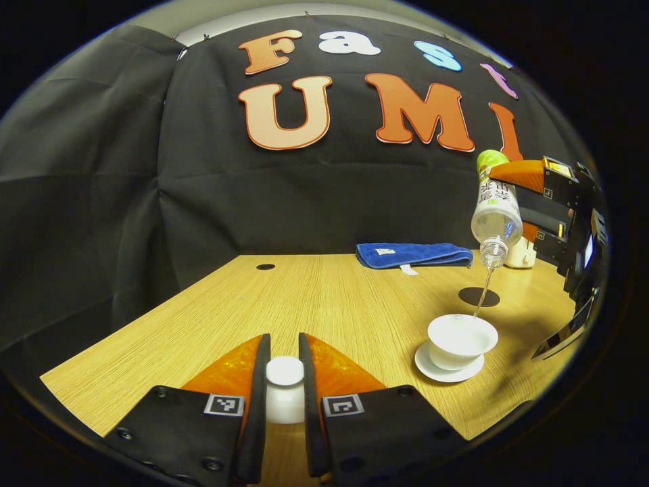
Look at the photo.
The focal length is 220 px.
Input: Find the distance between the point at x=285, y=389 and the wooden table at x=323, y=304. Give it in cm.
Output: 30.3 centimeters
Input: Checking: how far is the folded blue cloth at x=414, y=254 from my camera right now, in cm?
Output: 61.0 centimeters
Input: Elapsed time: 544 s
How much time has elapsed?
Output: 544 seconds
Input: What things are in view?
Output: There's a wooden table, a blue cloth, a white cup on a saucer, a bottle, two grippers and colourful letters on a black backdrop.
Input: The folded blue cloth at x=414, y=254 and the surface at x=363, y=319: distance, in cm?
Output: 36.5 centimeters
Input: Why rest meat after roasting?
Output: Resting lets the juices settle so that less is lost when the meat is cut.
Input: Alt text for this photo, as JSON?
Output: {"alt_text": "Fisheye view of a robot gripper over a wooden table while another gripper tips a bottle over a white cup"}
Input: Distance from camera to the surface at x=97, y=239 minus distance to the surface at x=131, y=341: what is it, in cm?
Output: 12.2 centimeters
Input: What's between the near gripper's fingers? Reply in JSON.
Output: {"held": "a small white rounded object"}
